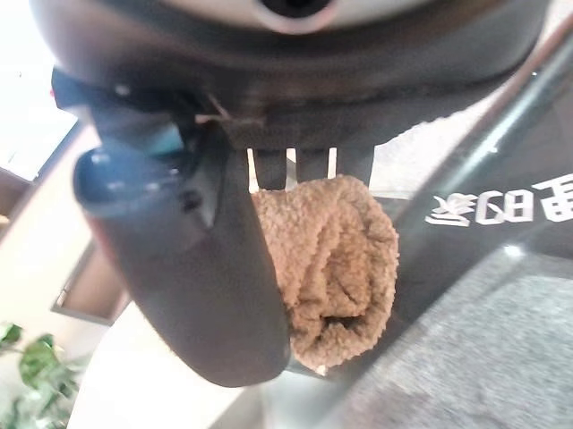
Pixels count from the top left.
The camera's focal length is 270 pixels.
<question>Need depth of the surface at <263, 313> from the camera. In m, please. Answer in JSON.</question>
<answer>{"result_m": 0.079}</answer>
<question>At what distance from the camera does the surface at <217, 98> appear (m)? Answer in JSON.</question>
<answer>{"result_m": 0.052}</answer>
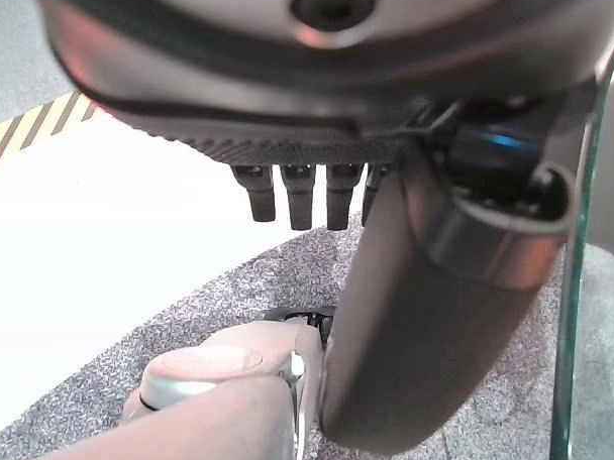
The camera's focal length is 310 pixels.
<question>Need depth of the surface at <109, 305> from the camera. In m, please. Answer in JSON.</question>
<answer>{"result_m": 0.486}</answer>
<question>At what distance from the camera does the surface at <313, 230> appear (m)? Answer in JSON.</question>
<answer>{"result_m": 0.516}</answer>
